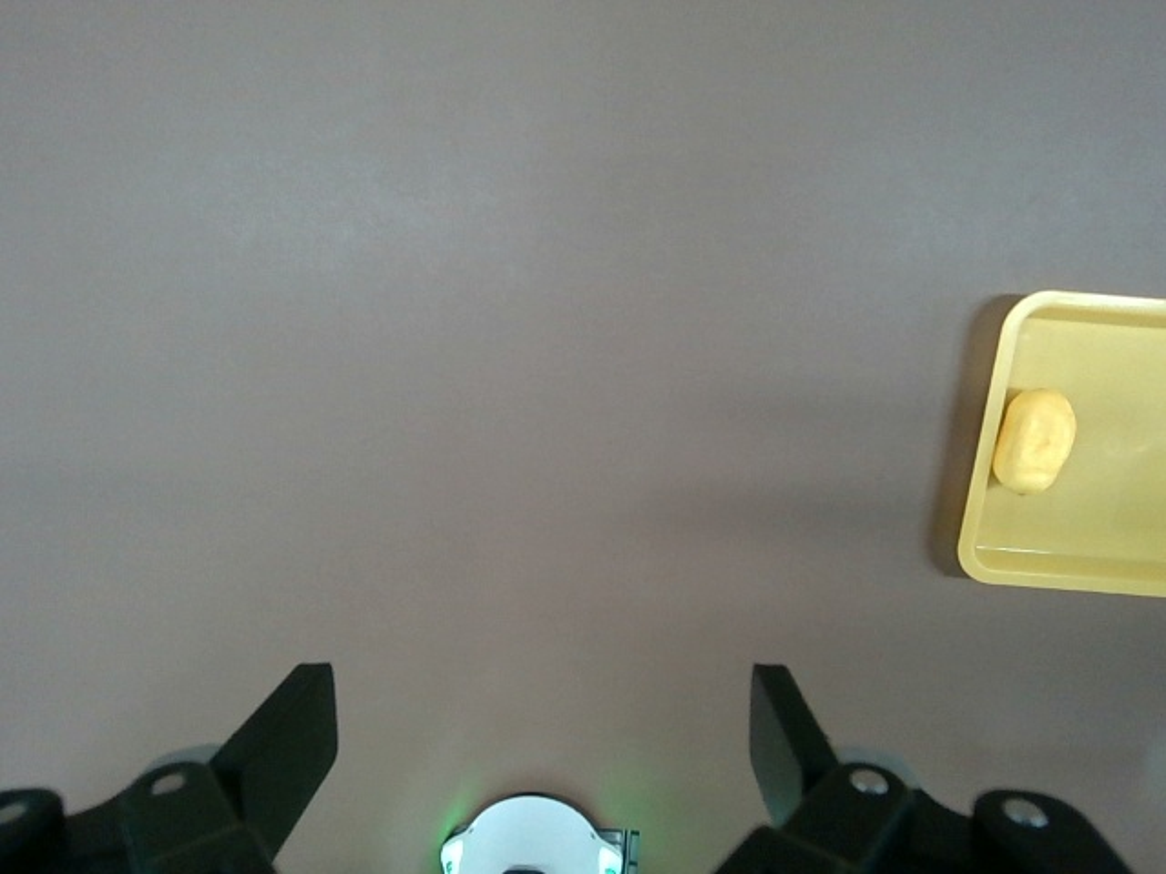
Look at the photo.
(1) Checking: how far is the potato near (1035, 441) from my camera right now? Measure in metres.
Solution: 0.595 metres.
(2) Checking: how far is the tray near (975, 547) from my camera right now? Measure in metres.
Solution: 0.641 metres.
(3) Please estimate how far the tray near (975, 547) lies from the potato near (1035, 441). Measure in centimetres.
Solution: 11.0 centimetres.
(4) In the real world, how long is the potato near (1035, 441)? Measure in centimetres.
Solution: 9.1 centimetres.
